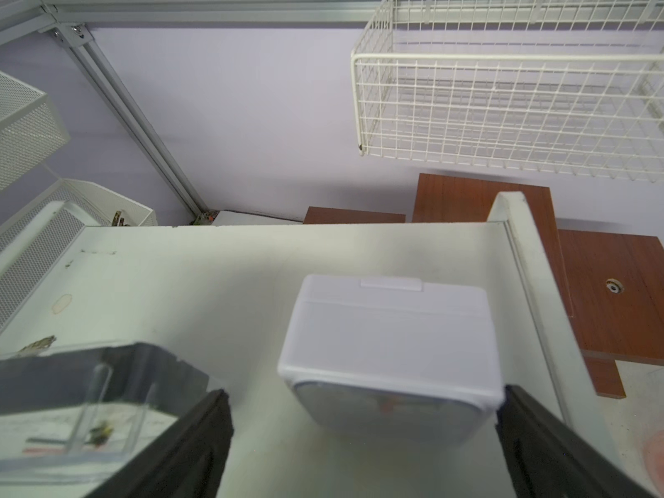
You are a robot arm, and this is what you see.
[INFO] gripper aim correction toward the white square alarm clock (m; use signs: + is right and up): (0.01, 0.03)
